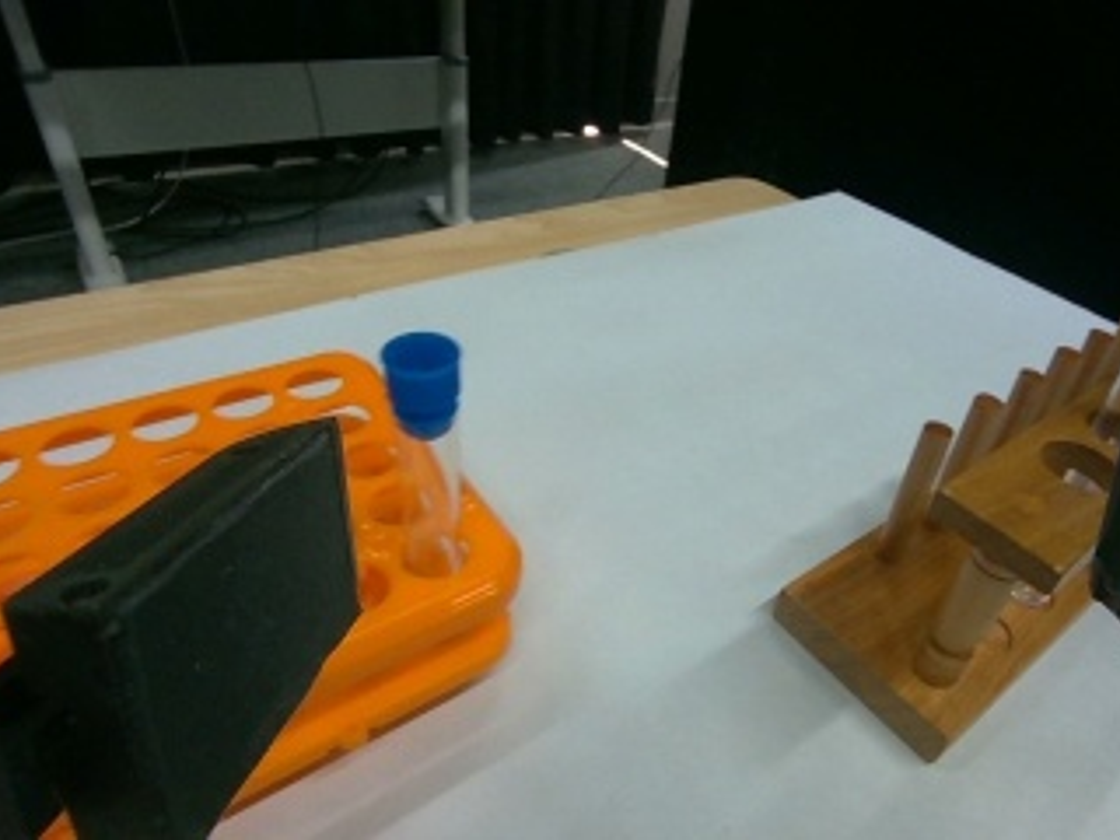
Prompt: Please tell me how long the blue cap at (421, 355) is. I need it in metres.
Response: 0.023

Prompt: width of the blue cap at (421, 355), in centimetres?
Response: 1.4

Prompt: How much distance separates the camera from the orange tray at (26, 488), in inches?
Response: 8.0

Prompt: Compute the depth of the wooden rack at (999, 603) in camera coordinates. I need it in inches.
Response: 8.2

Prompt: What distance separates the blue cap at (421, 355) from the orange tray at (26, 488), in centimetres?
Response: 13.0

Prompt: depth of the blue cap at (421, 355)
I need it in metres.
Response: 0.160

